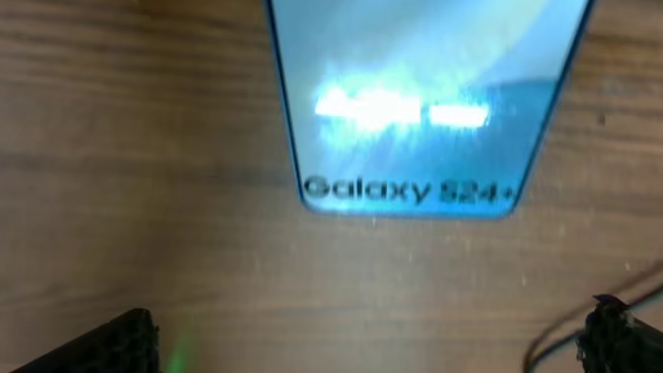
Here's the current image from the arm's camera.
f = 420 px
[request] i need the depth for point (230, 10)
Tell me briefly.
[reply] Its depth is about 11.0 cm.
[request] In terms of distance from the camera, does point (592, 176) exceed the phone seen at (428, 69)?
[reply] Yes
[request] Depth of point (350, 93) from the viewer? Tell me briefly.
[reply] Close to 11.5 cm.
